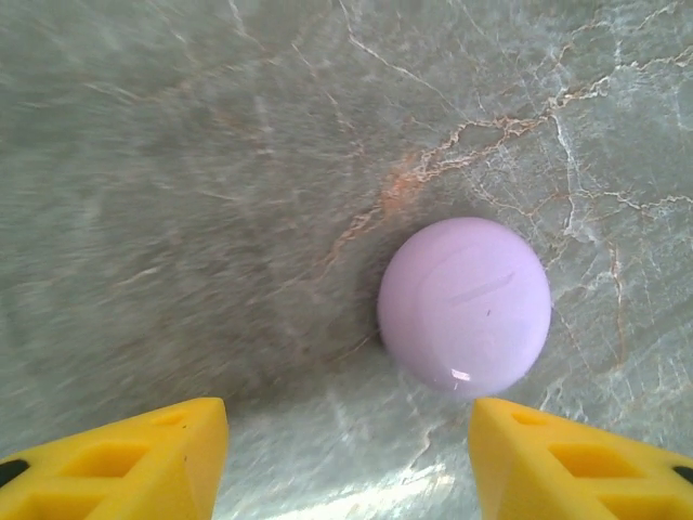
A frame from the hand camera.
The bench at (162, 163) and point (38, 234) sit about 33 millimetres from each other.
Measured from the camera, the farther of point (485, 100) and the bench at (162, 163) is point (485, 100).
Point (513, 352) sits 112 millimetres from the camera.
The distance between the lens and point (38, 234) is 99 millimetres.
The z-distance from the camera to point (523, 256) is 114 millimetres.
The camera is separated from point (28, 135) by 98 millimetres.
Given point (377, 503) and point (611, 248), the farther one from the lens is point (611, 248).
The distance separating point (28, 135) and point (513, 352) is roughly 130 millimetres.
